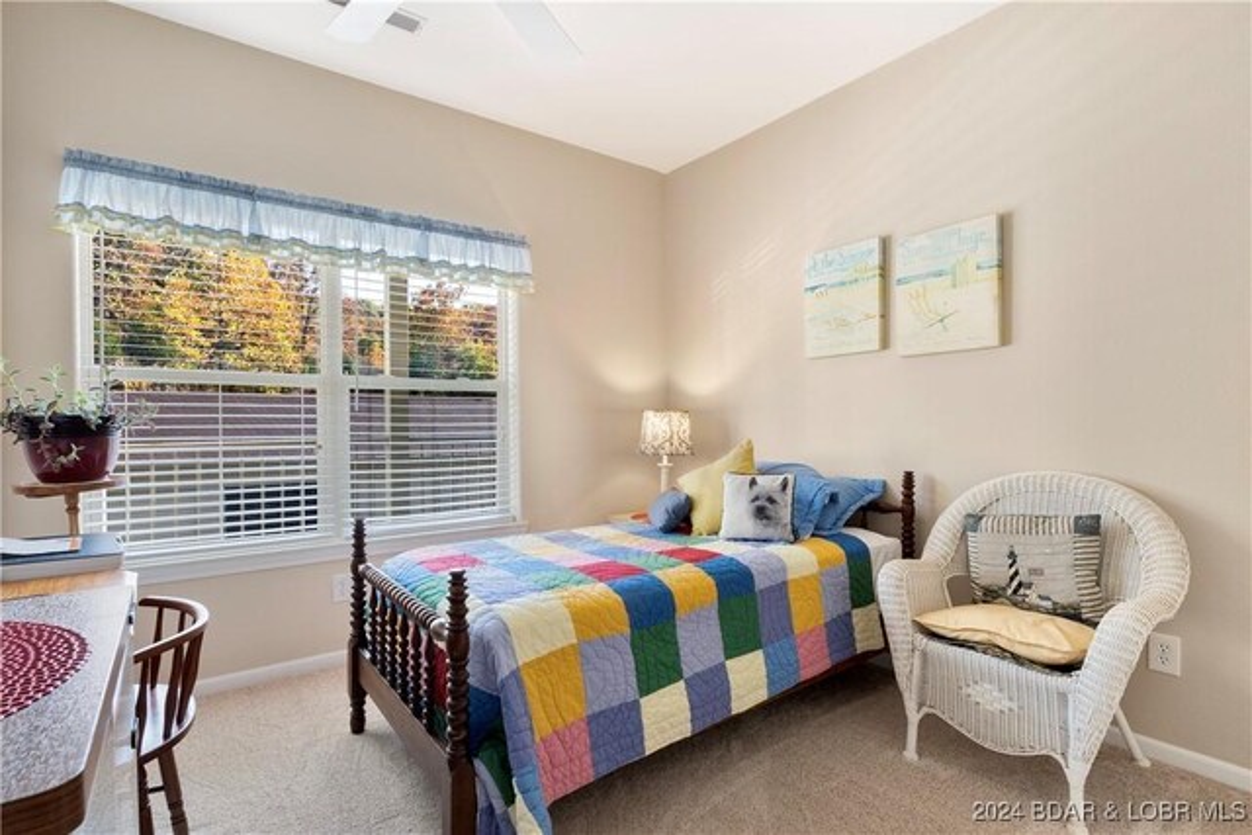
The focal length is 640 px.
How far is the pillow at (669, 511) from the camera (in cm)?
297.3
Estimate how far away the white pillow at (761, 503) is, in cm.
272.3
